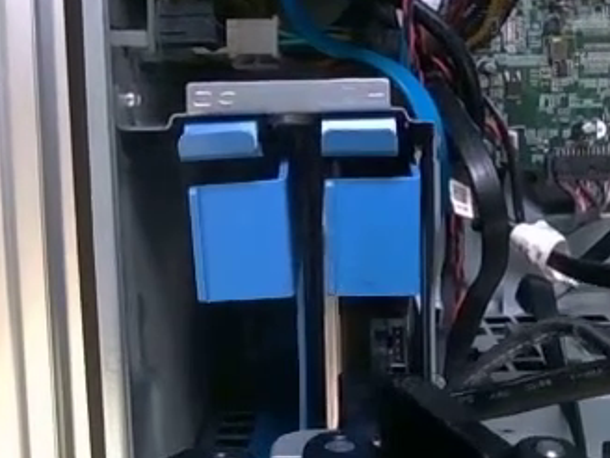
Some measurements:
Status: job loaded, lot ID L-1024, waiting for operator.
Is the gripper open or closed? Can't tell from this view
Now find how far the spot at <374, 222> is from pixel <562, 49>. 16 centimetres
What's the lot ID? The lot ID is L-1024.
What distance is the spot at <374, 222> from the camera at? 16 centimetres
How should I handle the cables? Move them gently aside without tugging, so that no connectors come loose.
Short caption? Blue tabs inside an open computer case
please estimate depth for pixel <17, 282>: 33 centimetres
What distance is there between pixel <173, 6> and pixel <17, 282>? 20 centimetres
